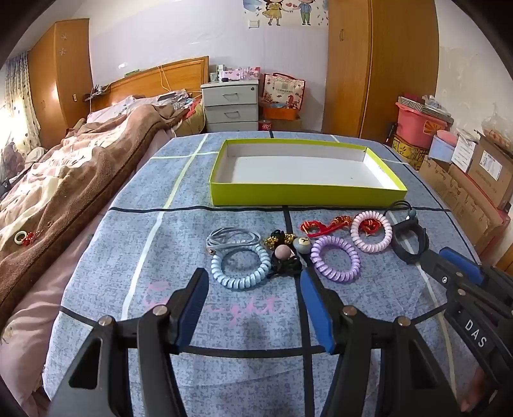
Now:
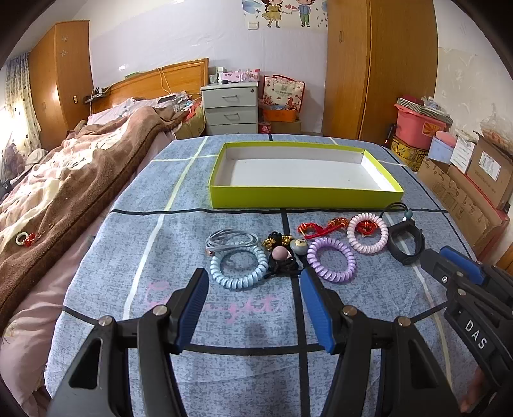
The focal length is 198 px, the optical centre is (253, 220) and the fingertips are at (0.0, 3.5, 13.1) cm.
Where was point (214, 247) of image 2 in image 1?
[215, 246]
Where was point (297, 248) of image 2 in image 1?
[300, 247]
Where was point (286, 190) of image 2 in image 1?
[288, 188]
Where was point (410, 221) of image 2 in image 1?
[413, 220]
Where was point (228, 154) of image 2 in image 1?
[229, 151]
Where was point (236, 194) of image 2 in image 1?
[238, 192]
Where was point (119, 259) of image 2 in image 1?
[117, 258]
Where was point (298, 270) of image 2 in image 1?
[301, 269]
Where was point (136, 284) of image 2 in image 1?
[134, 284]
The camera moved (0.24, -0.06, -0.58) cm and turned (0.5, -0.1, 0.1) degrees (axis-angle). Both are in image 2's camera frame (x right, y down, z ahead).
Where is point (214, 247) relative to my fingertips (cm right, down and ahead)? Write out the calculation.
In image 1: (215, 246)
Lens distortion: small
With the camera's turn undone = (215, 246) rotated by (-0.5, 0.1, -0.1) degrees = (215, 248)
Parallax in x = 215 - 214 = 1 px, too small to triangulate
Depth by eye ≈ 18.8 cm
Right of the camera = (x - centre x) · depth / focal length = (214 - 253) · 18.8 / 198 = -3.7 cm
Down from the camera = (y - centre y) · depth / focal length = (247 - 220) · 18.8 / 198 = 2.6 cm
From the fingertips = (right, down, depth) - fingertips = (-3.7, 2.6, 18.8) - (0.0, 3.5, 13.1) = (-3.7, -0.9, 5.7) cm
Would the fingertips close on that exact spot? no
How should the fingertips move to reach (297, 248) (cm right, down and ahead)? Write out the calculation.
In image 1: (300, 247)
Lens distortion: small
With the camera's turn undone = (300, 247) rotated by (-0.5, 0.1, -0.1) degrees = (300, 249)
Parallax in x = 300 - 297 = 3 px, too small to triangulate
Depth by eye ≈ 18.8 cm
Right of the camera = (x - centre x) · depth / focal length = (297 - 253) · 18.8 / 198 = 4.2 cm
Down from the camera = (y - centre y) · depth / focal length = (248 - 220) · 18.8 / 198 = 2.7 cm
From the fingertips = (right, down, depth) - fingertips = (4.2, 2.7, 18.8) - (0.0, 3.5, 13.1) = (4.2, -0.8, 5.7) cm
Would the fingertips close on that exact spot? no
